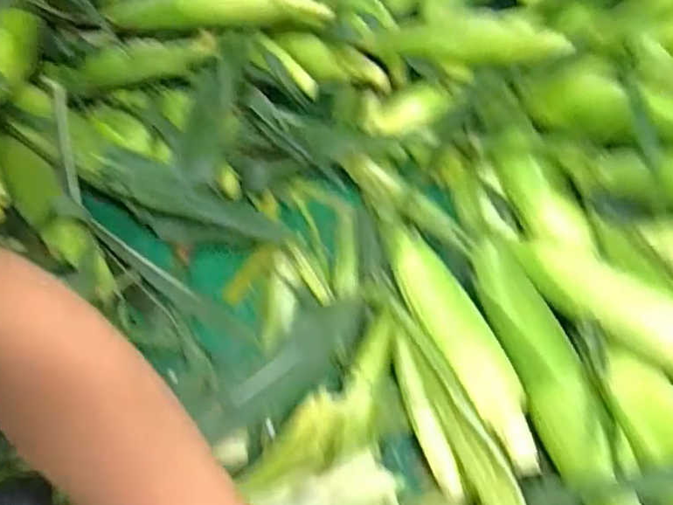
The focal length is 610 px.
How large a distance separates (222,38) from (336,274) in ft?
0.998

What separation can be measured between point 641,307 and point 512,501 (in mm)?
187

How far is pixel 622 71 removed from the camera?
60.9 cm

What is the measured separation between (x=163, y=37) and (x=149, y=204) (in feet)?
0.690

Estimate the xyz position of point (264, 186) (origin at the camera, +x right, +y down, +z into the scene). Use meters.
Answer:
(-0.080, -0.073, 0.663)

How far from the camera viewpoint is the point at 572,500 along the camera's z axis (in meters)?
0.487

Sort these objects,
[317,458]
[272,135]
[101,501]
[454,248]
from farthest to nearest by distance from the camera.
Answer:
[272,135] → [454,248] → [317,458] → [101,501]

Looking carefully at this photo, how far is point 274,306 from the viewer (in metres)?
0.589

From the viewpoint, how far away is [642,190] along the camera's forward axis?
580 millimetres

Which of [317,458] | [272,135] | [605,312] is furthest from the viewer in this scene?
[272,135]

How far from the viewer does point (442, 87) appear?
683mm

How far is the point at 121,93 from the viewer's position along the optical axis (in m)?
0.662

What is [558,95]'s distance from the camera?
63.6 centimetres

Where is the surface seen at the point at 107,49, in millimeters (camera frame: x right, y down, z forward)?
(-263, -234, 659)

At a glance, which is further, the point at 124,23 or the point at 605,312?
the point at 124,23

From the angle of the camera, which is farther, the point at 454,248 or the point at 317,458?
the point at 454,248

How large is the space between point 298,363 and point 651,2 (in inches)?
20.51

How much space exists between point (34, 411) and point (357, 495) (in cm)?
28.5

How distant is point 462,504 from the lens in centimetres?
50.3

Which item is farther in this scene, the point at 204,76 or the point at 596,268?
the point at 204,76

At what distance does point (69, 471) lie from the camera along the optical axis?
282 mm

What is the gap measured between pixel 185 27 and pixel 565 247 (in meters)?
0.455

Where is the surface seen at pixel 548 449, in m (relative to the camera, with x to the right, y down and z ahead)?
(0.158, 0.148, 0.518)
